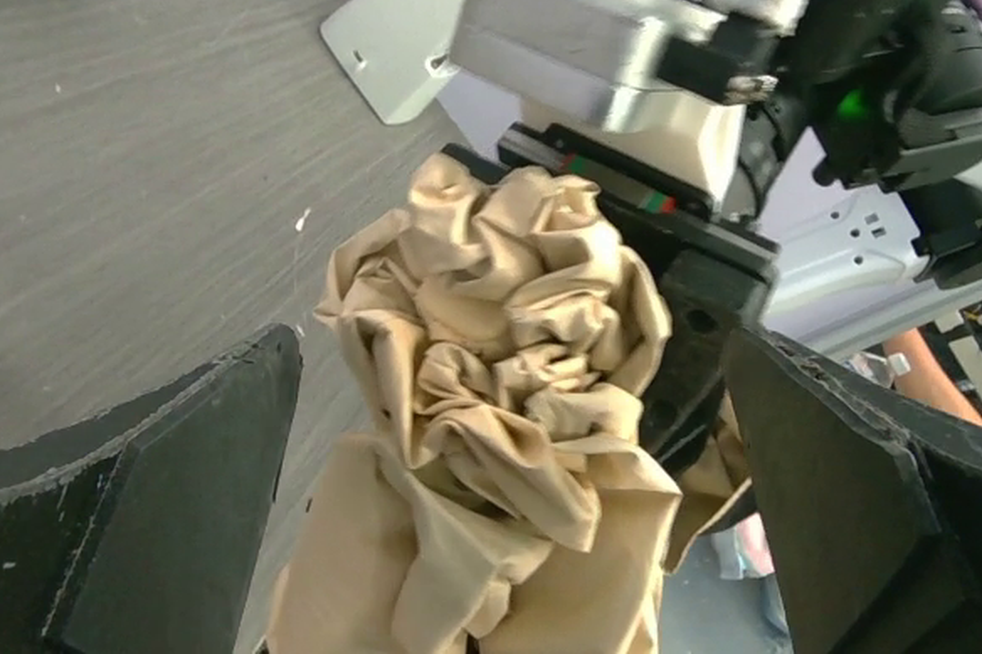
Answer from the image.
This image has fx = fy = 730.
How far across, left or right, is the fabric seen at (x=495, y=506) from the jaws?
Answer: left by 0.6 cm
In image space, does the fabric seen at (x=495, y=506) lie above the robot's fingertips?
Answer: no
